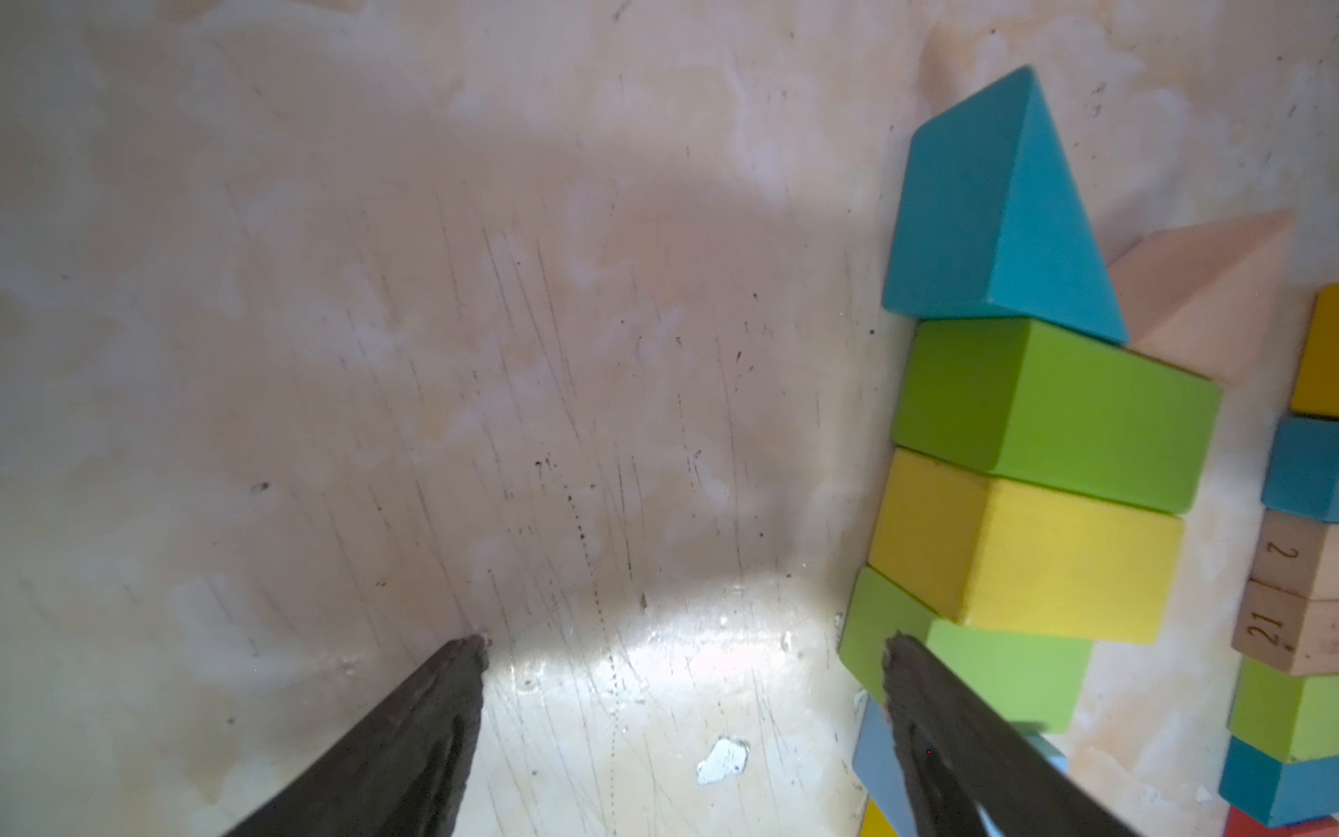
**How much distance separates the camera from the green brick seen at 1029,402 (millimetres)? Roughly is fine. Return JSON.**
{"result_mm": 91}

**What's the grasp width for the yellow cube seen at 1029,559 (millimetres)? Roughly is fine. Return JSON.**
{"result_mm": 29}

